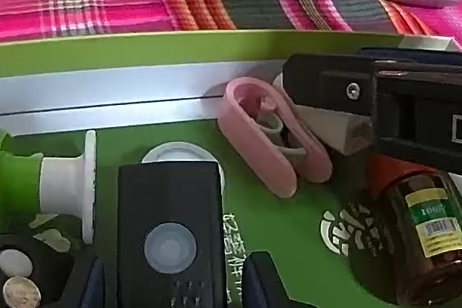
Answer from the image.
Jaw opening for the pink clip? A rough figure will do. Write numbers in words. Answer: Twenty-six millimetres.
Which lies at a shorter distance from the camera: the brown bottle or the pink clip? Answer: The brown bottle.
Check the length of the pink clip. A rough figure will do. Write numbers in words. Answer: Forty-four millimetres.
